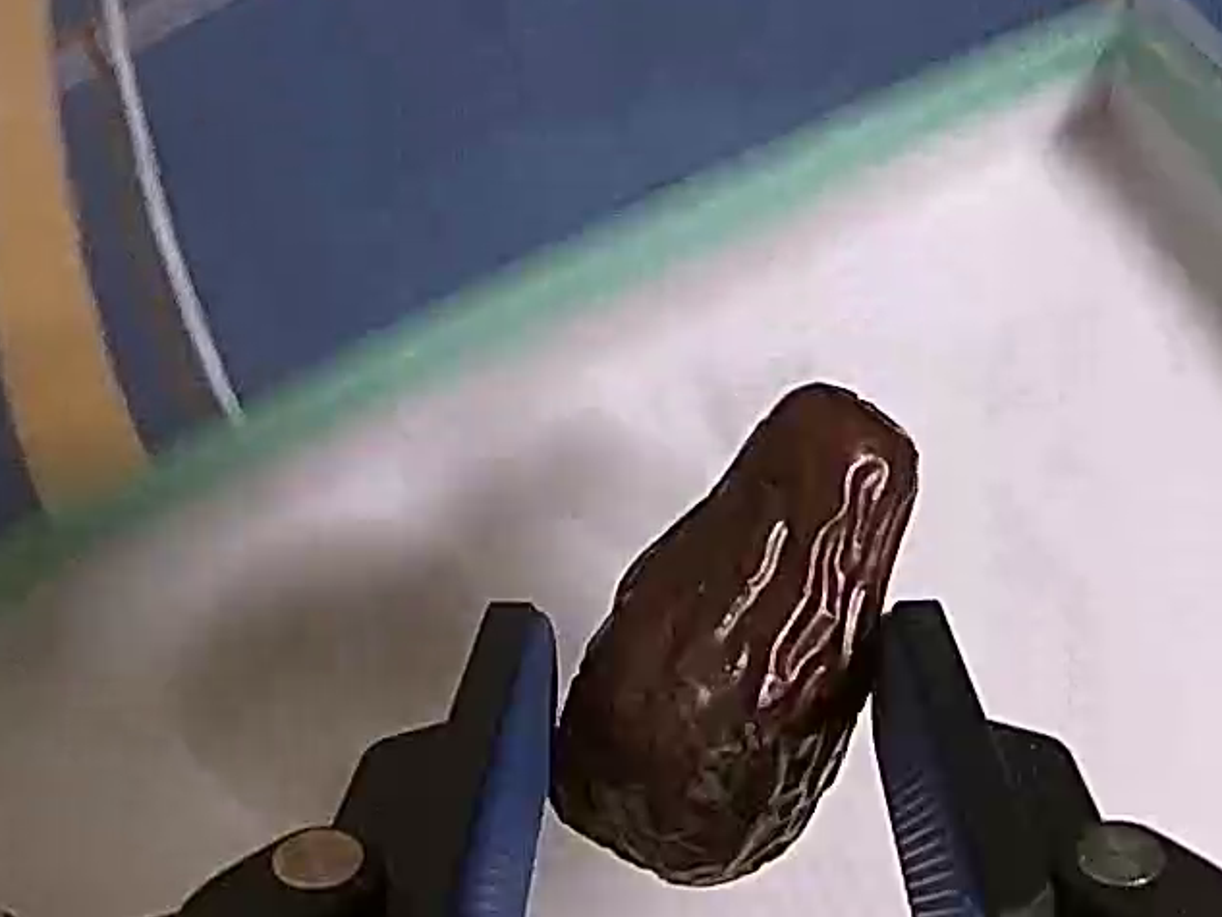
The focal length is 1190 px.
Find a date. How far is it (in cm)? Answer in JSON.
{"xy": [738, 665], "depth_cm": 11.5}
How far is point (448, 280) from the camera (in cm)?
21.4
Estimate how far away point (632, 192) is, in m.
0.219
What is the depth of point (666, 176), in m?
0.220
